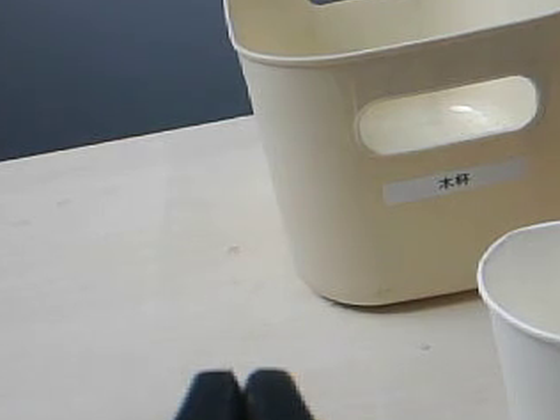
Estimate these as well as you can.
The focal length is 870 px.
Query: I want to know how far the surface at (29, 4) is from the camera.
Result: about 39.9 inches
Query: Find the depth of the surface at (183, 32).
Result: about 41.1 inches
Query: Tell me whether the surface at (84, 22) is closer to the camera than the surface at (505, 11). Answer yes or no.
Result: no
